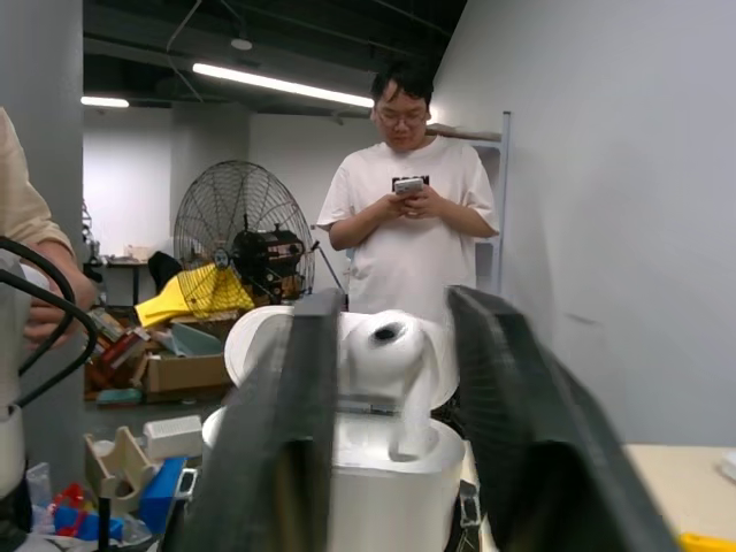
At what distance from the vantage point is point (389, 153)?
4.240 ft

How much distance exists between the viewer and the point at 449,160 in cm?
128.2

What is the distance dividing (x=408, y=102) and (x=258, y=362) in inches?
47.79

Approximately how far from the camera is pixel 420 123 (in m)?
1.235

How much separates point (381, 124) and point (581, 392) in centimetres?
126.4

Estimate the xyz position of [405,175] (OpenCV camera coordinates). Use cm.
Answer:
(11.6, -28.1, 126.8)

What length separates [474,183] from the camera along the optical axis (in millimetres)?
1273

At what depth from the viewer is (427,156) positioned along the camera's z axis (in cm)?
127.9

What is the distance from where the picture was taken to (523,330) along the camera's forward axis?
0.245 feet

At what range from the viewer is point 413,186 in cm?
116.6

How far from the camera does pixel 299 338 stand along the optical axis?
0.073m

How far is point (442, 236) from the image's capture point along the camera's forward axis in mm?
1215

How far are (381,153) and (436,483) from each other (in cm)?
126.2

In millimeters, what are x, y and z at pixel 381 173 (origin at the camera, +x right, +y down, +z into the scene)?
(50, -290, 1279)

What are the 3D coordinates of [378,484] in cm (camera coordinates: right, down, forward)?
(0.3, 4.5, 9.7)
